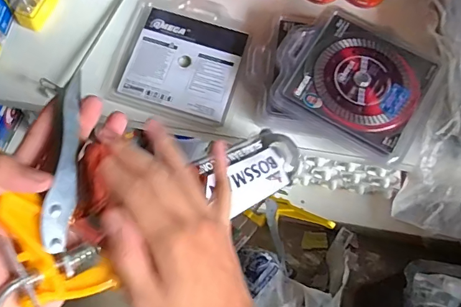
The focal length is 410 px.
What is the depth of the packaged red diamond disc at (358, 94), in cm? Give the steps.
Opposite edges: (302, 50), (421, 117)
True span ≈ 15.5 cm
Span in pixels = √((421 - 302)² + (117 - 50)²) = 137 px
Depth = focal length · true span / span in pixels = 410 · 15.5 / 137 = 46.4 cm
